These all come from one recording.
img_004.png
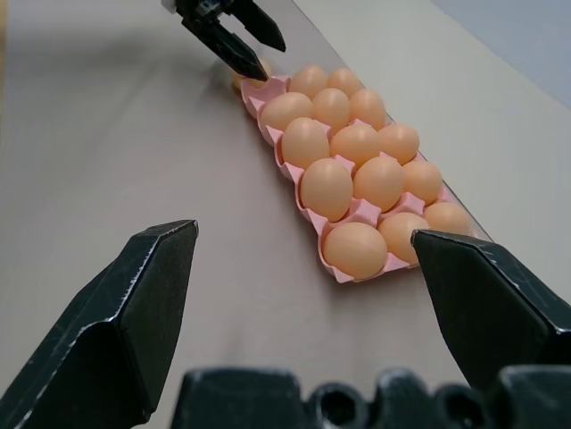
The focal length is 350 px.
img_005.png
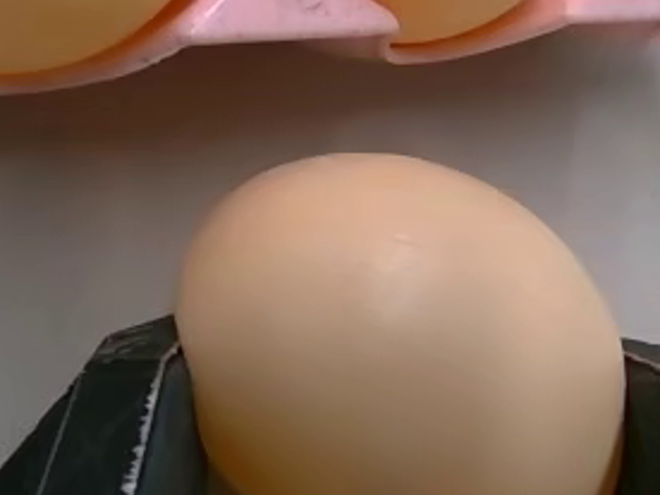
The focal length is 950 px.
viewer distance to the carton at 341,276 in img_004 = 22.6 cm
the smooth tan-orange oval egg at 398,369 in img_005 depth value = 7.6 cm
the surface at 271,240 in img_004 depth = 26.3 cm
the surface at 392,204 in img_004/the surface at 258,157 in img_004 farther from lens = The surface at 258,157 in img_004
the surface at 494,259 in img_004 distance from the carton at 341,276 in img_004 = 15.9 cm
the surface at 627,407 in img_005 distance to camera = 8.7 cm
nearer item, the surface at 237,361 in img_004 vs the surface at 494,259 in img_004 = The surface at 494,259 in img_004
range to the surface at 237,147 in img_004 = 32.4 cm
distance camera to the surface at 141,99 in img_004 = 33.5 cm
